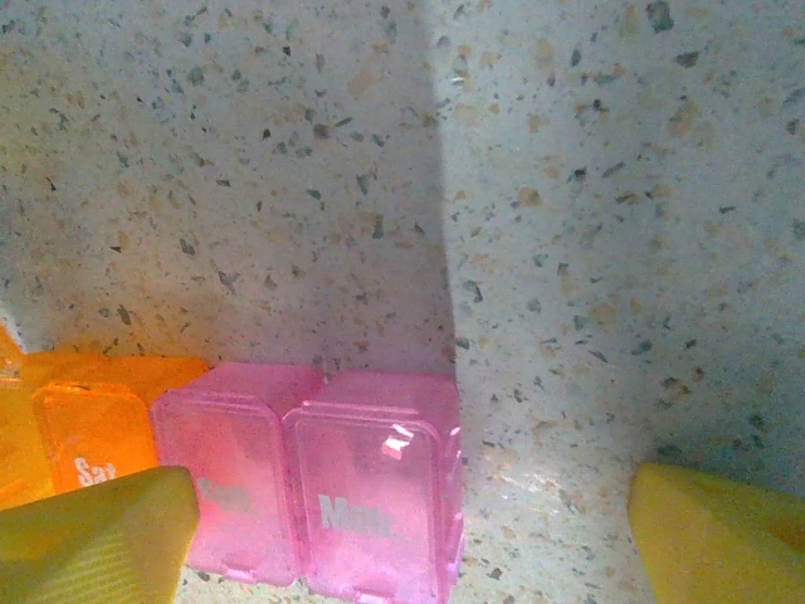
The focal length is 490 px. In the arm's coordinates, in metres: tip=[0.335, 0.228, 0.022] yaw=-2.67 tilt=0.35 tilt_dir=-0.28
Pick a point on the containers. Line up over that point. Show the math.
Containers: pixel (365, 498)
Going straight down, the gripper lands at: (411, 490)
Error right in the picture ≈ -0.005 m
Error up in the picture ≈ 0.004 m
Picture right, in the arm's axes = (cos(yaw), sin(yaw)) = (cos(-2.67), sin(-2.67)) = (-0.891, -0.454)
Picture up, in the arm's axes = (-sin(yaw), cos(yaw)) = (0.454, -0.891)
Move = error right * picture right + error up * picture up = -0.005 * (-0.891, -0.454) + 0.004 * (0.454, -0.891) = (0.006, -0.001) m
New position = tip + move = (0.335, 0.228) + (0.006, -0.001) = (0.341, 0.227) m
Distance to move = sqrt(0.006^2 + (-0.001)^2) = 0.006 m
Lined up before the move (within 0.02 m)? 0.006 < 0.02, so yes
